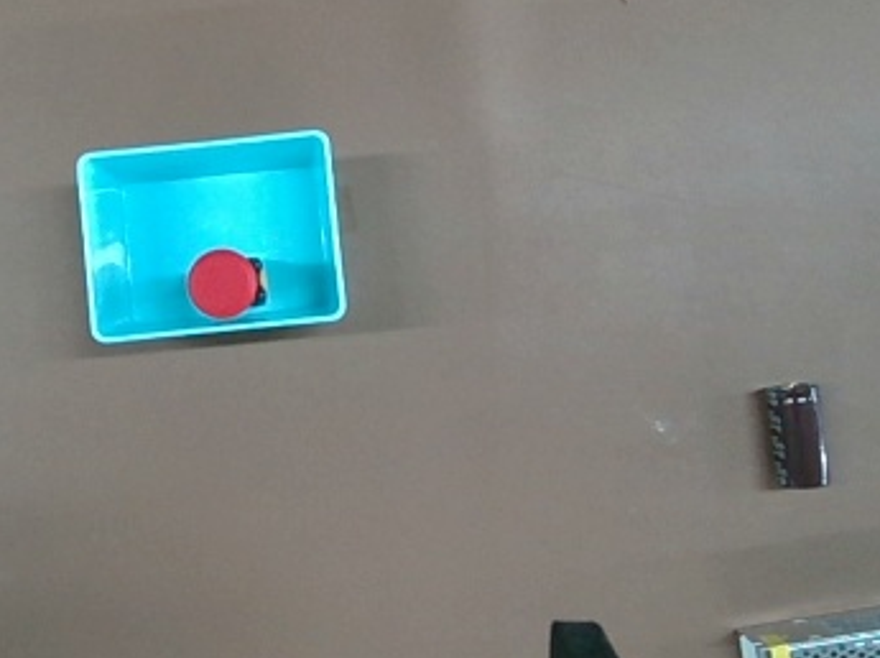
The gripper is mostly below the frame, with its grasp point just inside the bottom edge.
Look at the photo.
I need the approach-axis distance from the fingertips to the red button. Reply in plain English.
Measured along the approach axis, the fingertips are short of the red button by 38.3 cm.
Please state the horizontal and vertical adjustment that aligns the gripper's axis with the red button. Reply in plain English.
Aiming the tool tip at the red button without moving forward requires 4.6 cm to the left and 2.7 cm up.
